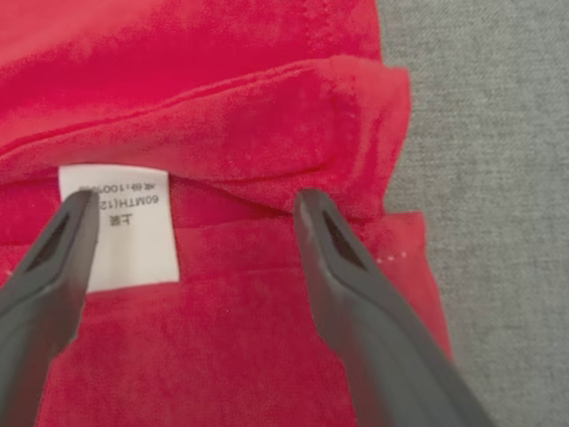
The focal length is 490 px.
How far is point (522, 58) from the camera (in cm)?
12.4
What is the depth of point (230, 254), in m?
0.11
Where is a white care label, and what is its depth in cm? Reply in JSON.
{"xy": [135, 256], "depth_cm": 11.4}
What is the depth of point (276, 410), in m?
0.10
